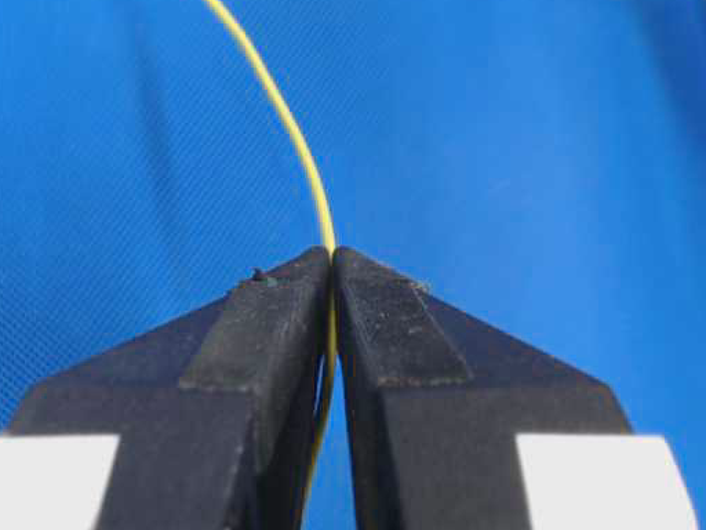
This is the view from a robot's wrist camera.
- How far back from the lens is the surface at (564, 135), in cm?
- 25 centimeters.
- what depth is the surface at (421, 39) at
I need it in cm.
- 24 centimeters.
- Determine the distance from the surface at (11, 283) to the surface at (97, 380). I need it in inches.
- 5 inches.
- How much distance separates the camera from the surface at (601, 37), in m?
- 0.26 meters.
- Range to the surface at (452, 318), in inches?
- 4 inches.
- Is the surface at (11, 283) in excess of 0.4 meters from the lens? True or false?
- False.
